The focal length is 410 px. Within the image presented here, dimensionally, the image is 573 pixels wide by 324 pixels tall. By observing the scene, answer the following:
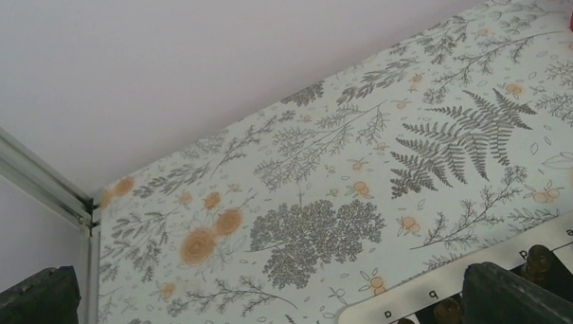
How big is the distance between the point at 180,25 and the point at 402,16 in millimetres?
270

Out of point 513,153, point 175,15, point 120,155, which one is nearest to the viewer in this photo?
point 513,153

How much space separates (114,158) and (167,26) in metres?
0.199

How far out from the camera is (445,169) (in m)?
0.388

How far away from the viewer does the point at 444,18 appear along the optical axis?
1.719 feet

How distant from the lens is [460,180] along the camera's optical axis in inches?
14.89

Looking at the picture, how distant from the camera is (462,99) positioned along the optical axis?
0.428 m

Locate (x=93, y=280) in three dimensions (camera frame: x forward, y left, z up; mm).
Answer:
(458, 220, -135)

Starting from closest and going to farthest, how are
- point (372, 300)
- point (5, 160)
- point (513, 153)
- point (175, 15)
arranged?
point (372, 300) < point (513, 153) < point (175, 15) < point (5, 160)

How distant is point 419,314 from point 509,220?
0.106m

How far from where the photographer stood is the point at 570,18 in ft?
1.403

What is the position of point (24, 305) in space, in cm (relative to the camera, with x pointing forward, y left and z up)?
(7.4, 4.9, -2.7)

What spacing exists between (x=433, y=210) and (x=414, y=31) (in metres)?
0.263

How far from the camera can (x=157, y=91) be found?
0.477 m

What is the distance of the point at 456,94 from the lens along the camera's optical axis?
0.435 m

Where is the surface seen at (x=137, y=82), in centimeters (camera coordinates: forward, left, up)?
(46.1, 17.3, 9.2)

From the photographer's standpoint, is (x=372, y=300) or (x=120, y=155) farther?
(x=120, y=155)

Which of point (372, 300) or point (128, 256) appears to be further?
point (128, 256)

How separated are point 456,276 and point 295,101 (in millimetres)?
269

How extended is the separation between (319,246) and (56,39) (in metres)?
0.337

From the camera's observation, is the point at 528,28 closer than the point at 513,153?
No

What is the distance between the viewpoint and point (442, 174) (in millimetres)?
386

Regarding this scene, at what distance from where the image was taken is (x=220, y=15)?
43.7 centimetres
